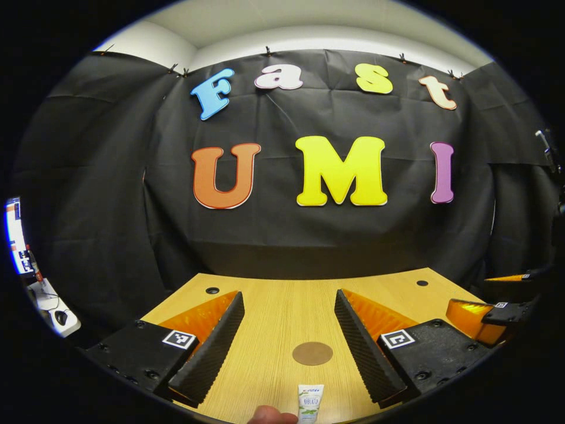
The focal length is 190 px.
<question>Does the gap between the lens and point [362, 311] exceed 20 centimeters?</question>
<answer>no</answer>
